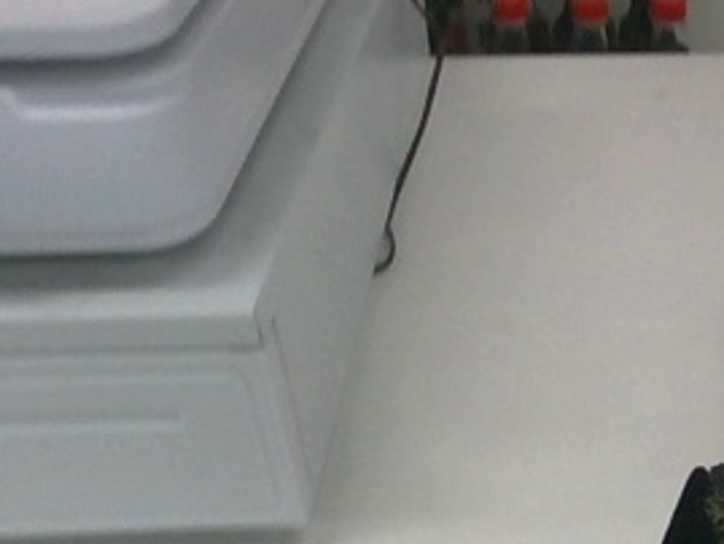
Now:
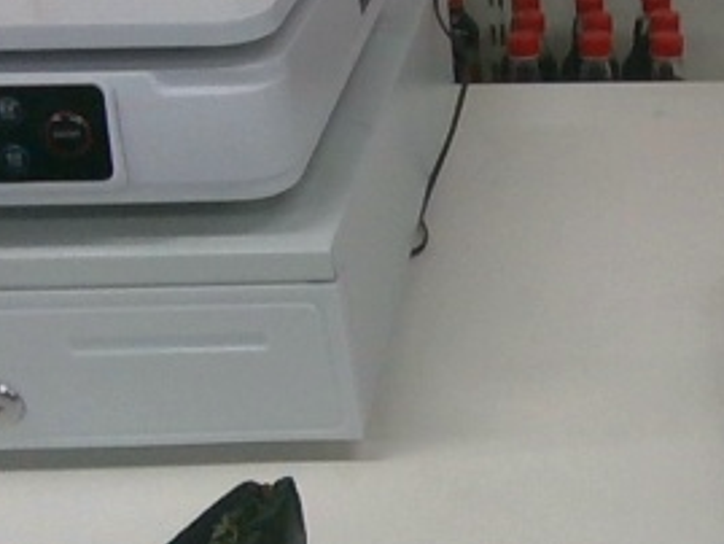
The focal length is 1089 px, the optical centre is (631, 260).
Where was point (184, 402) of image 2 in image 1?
[83, 488]
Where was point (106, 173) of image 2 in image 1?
out of view
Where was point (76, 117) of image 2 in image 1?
out of view
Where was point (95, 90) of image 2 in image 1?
out of view
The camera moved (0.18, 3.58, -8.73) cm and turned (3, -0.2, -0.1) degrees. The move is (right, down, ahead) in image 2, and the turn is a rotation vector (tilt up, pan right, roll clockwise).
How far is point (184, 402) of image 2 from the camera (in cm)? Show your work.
Same point in image 1: (83, 488)
Lens distortion: small
Without the rotation = (83, 488) rotated by (-3, 0.2, 0.1) degrees = (81, 547)
Shift in y = 547 - 402 = 145 px
Pixels from centre = 547 - 260 = 287 px
Depth = (focal length × move down - pixels from centre × move ahead) / shift = (1089 × 3.58 - 287 × (-8.73)) / 145 = (3898.62 - (-2505.51)) / 145 = 6404.13 / 145 = 44.2 cm
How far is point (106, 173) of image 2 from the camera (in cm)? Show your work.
Same point in image 1: out of view, so can't triangulate
Estimated depth ≈ 39.5 cm
